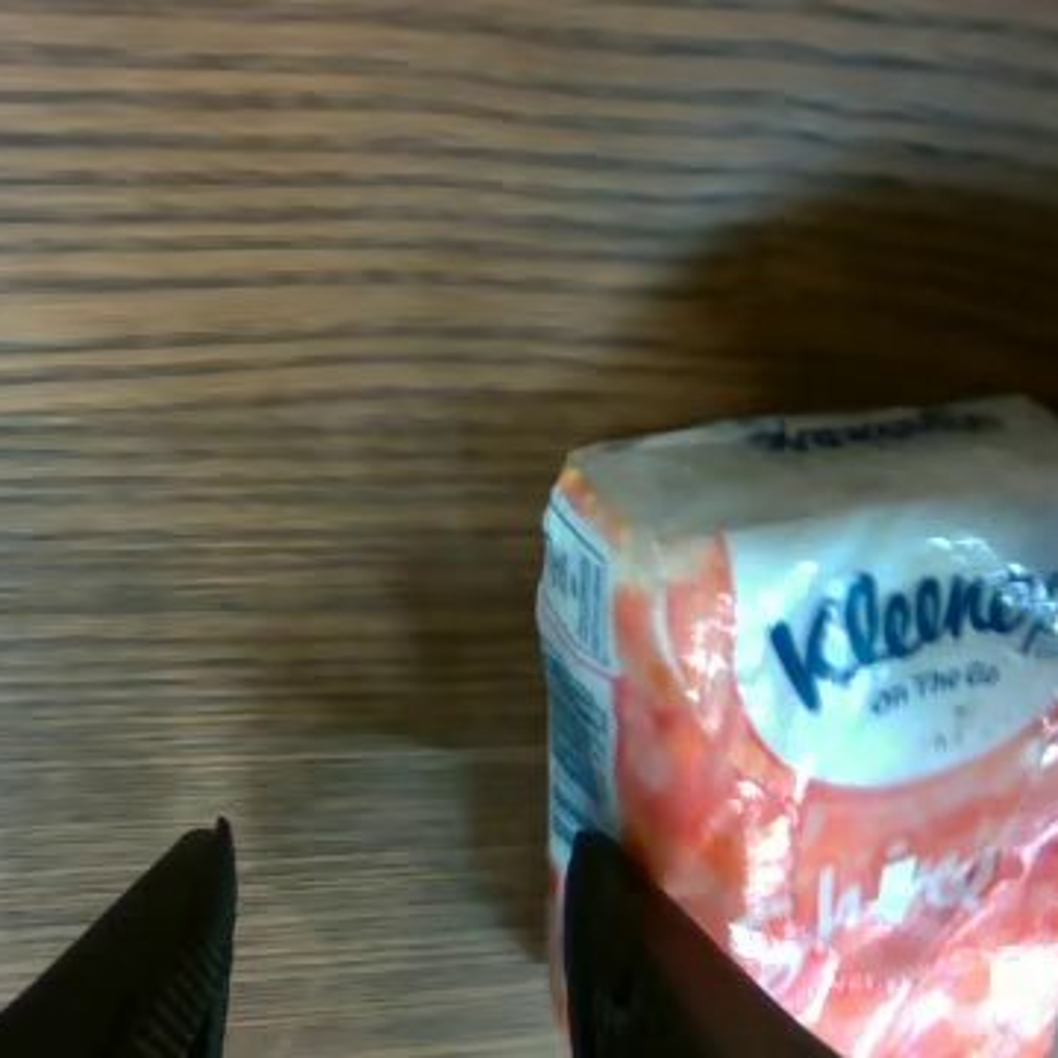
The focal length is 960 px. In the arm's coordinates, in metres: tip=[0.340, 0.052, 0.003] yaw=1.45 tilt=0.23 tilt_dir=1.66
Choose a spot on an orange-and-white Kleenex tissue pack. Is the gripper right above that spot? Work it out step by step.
Orange-and-white Kleenex tissue pack: at (850, 706)
Where the gripper would land: (370, 792)
Offset right in the picture ≈ 0.034 m
Offset up in the picture ≈ 0.024 m
Picture right, in the arm's axes = (cos(yaw), sin(yaw)) = (cos(1.45), sin(1.45)) = (0.121, 0.993)
Picture up, in the arm's axes = (-sin(yaw), cos(yaw)) = (-0.993, 0.121)
Move = offset right * picture right + offset up * picture up = 0.034 * (0.121, 0.993) + 0.024 * (-0.993, 0.121) = (-0.020, 0.037) m
Goal = tip + move = (0.340, 0.052) + (-0.020, 0.037) = (0.320, 0.089) m
Length of the move = sqrt((-0.020)^2 + 0.037^2) = 0.042 m
Lined up (within 0.02 m)? 0.042 >= 0.02, so no
